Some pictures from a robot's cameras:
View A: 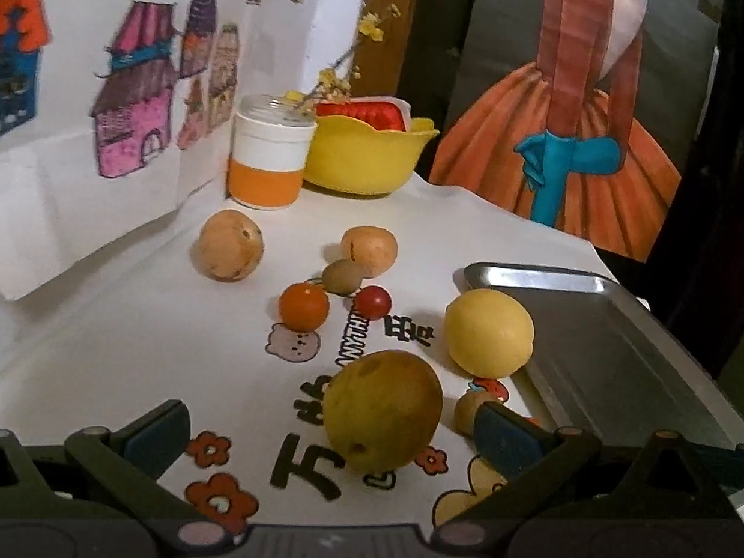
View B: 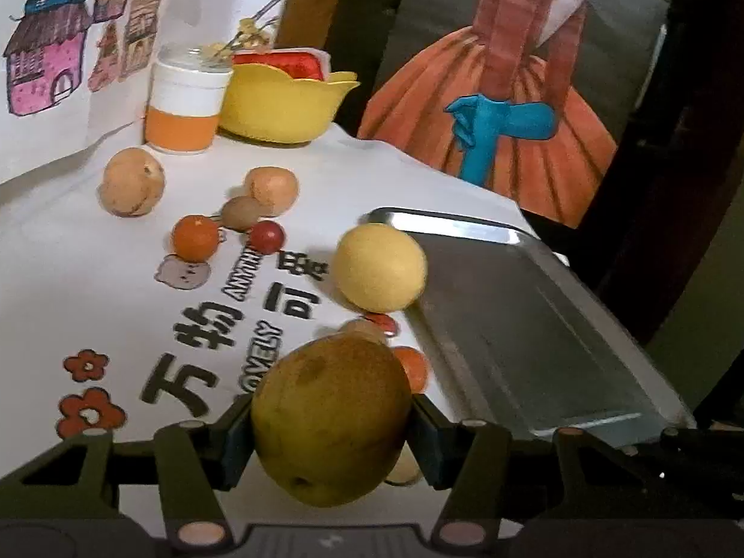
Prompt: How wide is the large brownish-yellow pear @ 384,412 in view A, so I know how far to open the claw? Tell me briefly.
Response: For the large brownish-yellow pear @ 384,412 in view A, the width is 0.055 meters.

